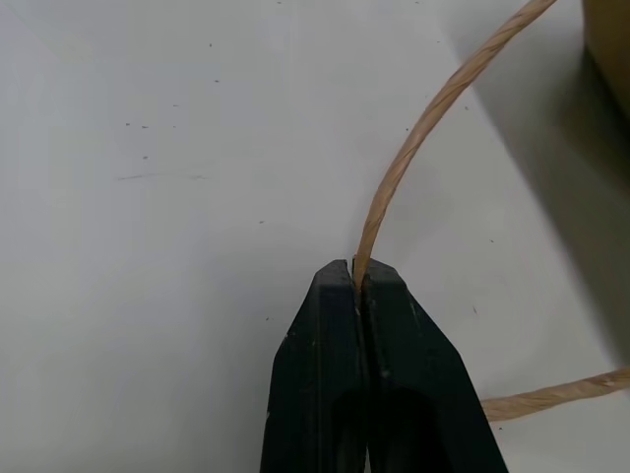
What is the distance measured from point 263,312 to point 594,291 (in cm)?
9.8

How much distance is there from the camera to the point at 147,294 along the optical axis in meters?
0.097

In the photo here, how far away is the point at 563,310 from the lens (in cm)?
10.8

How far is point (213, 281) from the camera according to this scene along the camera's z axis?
0.100 meters

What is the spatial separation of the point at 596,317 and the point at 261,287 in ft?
0.311

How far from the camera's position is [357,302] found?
0.076 metres

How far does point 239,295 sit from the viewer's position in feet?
0.324

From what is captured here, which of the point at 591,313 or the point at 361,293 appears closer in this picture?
the point at 361,293

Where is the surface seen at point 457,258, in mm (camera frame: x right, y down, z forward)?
(41, 6, 107)

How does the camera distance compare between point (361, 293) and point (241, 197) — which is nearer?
point (361, 293)

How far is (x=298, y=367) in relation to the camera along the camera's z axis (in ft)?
0.207

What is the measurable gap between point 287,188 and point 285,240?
1.6 cm

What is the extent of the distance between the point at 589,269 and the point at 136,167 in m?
0.139

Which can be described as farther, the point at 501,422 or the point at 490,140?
the point at 490,140

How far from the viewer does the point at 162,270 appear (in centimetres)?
10.0

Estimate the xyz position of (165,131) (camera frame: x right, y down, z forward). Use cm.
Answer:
(-4.3, -3.2, 11.5)

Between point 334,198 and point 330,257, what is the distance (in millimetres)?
18

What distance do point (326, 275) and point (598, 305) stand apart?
3.40 inches

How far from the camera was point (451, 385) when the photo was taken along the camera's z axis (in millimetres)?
61

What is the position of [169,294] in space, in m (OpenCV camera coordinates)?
(-0.035, 0.014, 0.097)

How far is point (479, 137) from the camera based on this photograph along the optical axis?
127mm
